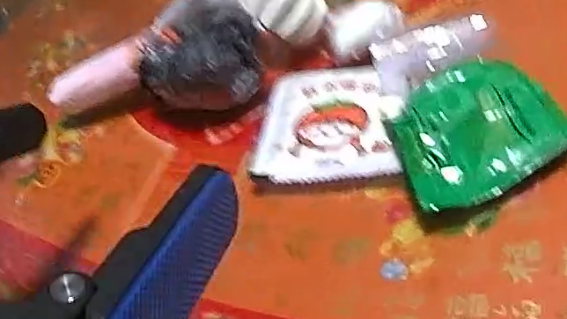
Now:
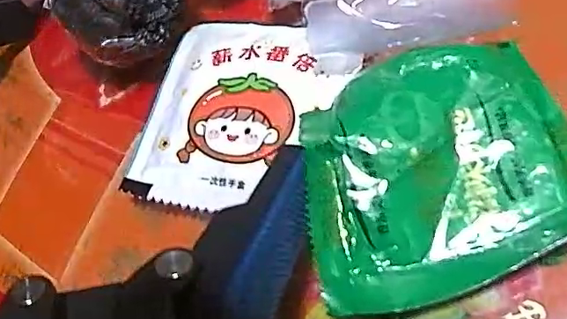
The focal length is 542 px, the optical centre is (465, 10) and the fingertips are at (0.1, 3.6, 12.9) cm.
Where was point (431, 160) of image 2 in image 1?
[471, 122]
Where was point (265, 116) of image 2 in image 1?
[349, 120]
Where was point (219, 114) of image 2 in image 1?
[316, 123]
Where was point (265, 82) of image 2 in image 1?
[344, 101]
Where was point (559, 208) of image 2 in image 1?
[550, 138]
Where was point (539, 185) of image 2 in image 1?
[537, 128]
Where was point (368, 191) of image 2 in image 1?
[436, 143]
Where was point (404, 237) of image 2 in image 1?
[462, 164]
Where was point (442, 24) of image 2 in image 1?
[460, 52]
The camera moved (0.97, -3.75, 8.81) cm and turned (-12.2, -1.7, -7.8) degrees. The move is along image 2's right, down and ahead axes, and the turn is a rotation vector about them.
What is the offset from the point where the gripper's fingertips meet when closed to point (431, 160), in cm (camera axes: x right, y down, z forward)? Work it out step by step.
Same point in image 1: (471, 122)
Lens distortion: small
With the camera's turn undone = (471, 122) rotated by (12.2, 1.7, 7.8) degrees = (480, 6)
Shift in y = 6 - 160 = -154 px
Pixels from centre = 6 - 10 = -4 px
Depth = (focal length * move down - pixels from centre * move ahead) / shift = (542 * (-3.75) - (-4) * 8.81) / (-154) = (-2032.5 - (-35.24)) / (-154) = -1997.26 / (-154) = 13.0 cm
Right of the camera = (x - centre x) * depth / focal length = (431 - 465) * 13.0 / 542 = -0.8 cm
Down from the camera = (y - centre y) * depth / focal length = (160 - 10) * 13.0 / 542 = 3.6 cm
Offset = (right, down, depth) - fingertips = (-0.8, 3.6, 13.0) - (0.1, 3.6, 12.9) = (-0.9, 0.0, 0.1) cm
Is that point where the fingertips would close? yes
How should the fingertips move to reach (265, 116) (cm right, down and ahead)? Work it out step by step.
Same point in image 1: (349, 120)
Lens distortion: large, but it mostly cancels out here
With the camera's turn undone = (349, 120) rotated by (12.2, 1.7, 7.8) degrees = (362, -12)
Shift in y = -12 - 116 = -128 px
Pixels from centre = -12 - 10 = -22 px
Depth = (focal length * move down - pixels from centre * move ahead) / shift = (542 * (-3.75) - (-22) * 8.81) / (-128) = (-2032.5 - (-193.82)) / (-128) = -1838.68 / (-128) = 14.4 cm
Right of the camera: about -5.7 cm
Down from the camera: about 3.0 cm
Offset = (right, down, depth) - fingertips = (-5.7, 3.0, 14.4) - (0.1, 3.6, 12.9) = (-5.8, -0.6, 1.5) cm
Is that point where the fingertips would close? no
